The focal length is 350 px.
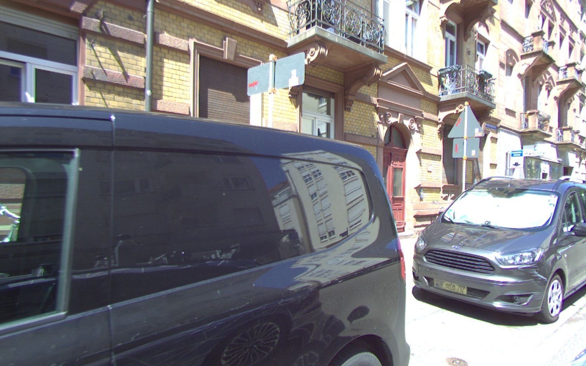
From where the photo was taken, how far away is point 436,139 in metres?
11.9

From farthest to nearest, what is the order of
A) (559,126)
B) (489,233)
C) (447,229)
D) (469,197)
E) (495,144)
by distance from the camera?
1. (559,126)
2. (495,144)
3. (469,197)
4. (447,229)
5. (489,233)

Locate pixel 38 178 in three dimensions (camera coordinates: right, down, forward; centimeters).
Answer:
(-75, -1, 105)

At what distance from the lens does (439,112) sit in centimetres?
1158

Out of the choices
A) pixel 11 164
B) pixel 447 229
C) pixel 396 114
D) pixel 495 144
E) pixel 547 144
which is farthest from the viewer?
pixel 547 144

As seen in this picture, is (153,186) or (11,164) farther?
(153,186)

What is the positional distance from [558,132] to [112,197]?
1009 inches

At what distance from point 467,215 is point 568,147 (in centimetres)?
2227

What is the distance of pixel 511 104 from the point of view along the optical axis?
1640 cm

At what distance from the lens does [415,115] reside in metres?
10.9

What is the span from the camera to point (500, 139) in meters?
15.1

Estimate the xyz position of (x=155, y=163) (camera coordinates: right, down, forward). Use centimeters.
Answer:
(-50, -7, 131)

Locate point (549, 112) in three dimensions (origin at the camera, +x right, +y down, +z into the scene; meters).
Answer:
(12.39, -3.29, 17.17)

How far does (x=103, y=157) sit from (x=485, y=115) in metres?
13.5

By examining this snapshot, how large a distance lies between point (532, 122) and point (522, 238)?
50.3ft

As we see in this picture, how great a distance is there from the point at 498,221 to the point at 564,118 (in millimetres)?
22416

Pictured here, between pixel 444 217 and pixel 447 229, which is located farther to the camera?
pixel 444 217

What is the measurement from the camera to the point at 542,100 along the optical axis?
19.3 m

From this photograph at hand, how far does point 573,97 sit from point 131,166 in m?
29.1

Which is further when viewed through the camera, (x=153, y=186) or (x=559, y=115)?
(x=559, y=115)

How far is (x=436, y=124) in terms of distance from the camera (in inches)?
461

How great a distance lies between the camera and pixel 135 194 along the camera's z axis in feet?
4.08

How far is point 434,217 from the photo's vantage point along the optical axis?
16.8ft
